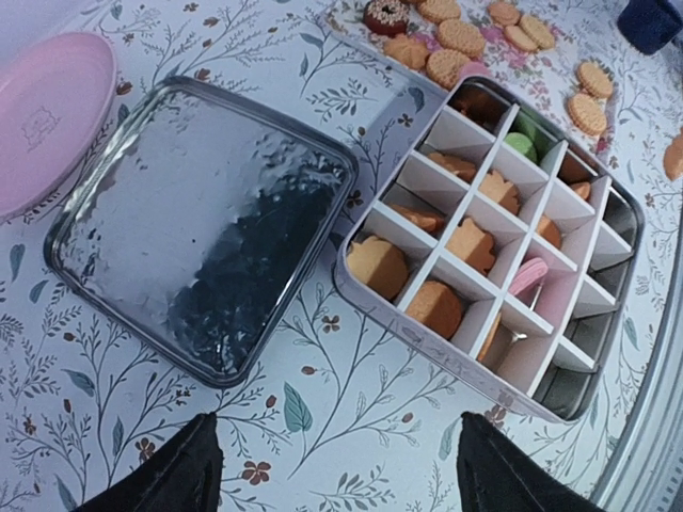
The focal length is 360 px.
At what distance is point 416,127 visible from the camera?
273 millimetres

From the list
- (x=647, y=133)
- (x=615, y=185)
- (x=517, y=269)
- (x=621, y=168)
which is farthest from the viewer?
(x=647, y=133)

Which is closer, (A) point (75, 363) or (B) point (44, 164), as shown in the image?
(A) point (75, 363)

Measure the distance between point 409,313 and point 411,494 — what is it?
12.4 cm

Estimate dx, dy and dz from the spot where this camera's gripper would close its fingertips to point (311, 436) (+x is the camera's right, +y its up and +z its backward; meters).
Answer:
(-0.017, -0.064, -0.113)

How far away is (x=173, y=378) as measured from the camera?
208mm

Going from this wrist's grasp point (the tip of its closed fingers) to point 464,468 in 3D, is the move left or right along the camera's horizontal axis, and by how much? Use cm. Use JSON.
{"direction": "right", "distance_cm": 3.5}

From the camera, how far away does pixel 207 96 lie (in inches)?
10.33

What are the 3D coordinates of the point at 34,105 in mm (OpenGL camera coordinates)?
(-293, 141, -246)

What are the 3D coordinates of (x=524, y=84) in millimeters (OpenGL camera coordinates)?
(180, 161, -296)

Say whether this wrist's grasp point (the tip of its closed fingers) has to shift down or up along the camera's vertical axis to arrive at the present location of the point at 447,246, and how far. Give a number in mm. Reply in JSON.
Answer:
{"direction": "up", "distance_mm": 54}

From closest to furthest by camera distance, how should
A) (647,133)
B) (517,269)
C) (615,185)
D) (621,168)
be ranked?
(517,269)
(615,185)
(621,168)
(647,133)

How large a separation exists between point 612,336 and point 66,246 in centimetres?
38.6

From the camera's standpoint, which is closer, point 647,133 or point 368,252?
point 368,252

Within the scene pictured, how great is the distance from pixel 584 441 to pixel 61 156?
0.486 meters

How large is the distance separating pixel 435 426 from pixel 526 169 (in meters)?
0.181

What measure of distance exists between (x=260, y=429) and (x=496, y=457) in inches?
6.85

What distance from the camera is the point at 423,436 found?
8.35 inches

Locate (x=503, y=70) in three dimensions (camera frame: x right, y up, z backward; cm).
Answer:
(15.9, 17.4, -29.8)

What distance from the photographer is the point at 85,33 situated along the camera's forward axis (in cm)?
24.6

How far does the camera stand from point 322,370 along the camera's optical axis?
219 millimetres

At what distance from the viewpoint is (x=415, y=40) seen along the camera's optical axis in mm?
284

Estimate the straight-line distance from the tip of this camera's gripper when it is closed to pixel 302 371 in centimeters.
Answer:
12.8

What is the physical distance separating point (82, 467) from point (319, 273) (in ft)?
0.739

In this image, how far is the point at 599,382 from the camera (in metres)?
0.173

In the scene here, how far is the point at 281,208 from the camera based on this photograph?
242 millimetres

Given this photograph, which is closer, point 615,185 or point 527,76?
point 615,185
